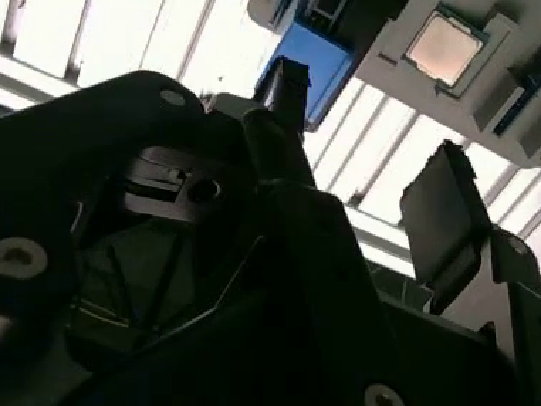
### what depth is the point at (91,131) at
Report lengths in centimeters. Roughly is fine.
9 cm.

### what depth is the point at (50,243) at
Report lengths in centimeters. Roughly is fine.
7 cm.

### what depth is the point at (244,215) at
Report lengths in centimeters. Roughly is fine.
10 cm.

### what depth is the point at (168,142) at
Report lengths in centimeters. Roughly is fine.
10 cm.

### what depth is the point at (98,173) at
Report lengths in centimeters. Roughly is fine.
9 cm.

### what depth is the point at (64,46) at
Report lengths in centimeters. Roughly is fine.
35 cm.

